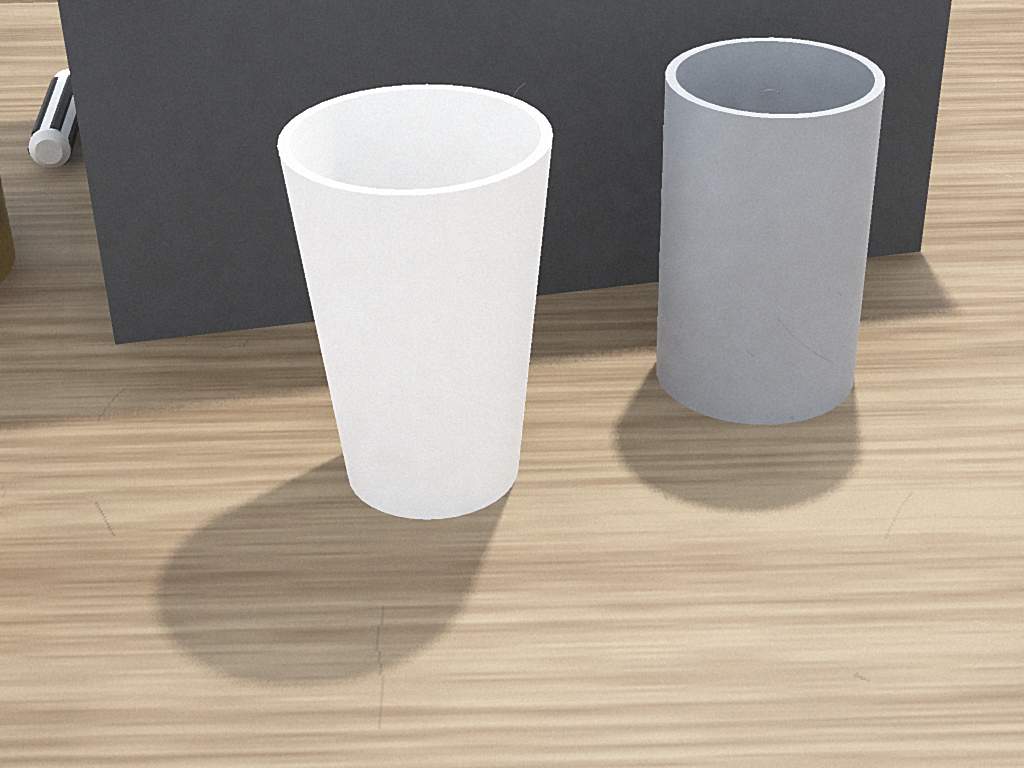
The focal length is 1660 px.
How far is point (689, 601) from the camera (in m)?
0.456
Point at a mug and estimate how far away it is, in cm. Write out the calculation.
Pixel: (765, 226)
Edges: (763, 424), (776, 38)
Size in the image = sqrt((776 - 763)**2 + (424 - 38)**2) = 386 px
Actual size ~ 12.3 cm
Distance from the camera = focal length * actual size / size in the image = 1660 * 12.3 / 386 = 52.9 cm
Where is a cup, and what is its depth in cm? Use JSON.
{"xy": [422, 283], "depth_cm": 43.9}
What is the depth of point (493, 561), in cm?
47.3
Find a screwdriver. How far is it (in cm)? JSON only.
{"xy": [55, 124], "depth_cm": 70.4}
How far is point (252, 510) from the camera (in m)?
0.496
